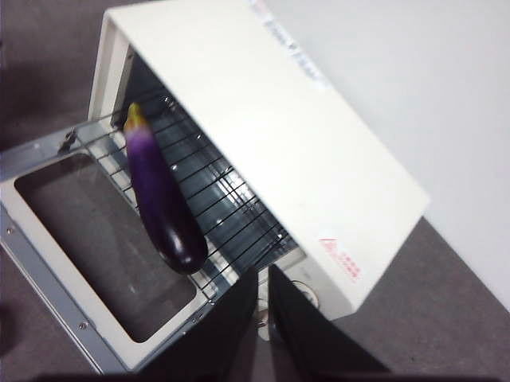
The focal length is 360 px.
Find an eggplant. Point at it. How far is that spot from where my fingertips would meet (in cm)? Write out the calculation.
Where the fingertips would meet: pixel (264, 276), depth: about 12.3 cm
Eggplant: pixel (162, 199), depth: about 35.7 cm
Ahead = object depth - fingertip depth = 35.7 - 12.3 = 23.4 cm
Right of the fingertips: about -9.9 cm
Down from the fingertips: about -2.0 cm
Distance = sqrt(ahead^2 + right^2 + down^2) = sqrt(23.4^2 + (-9.9)^2 + (-2.0)^2) = 25.5 cm
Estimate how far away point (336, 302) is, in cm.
32.2
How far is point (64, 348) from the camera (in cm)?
36.8
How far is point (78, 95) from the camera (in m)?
0.513
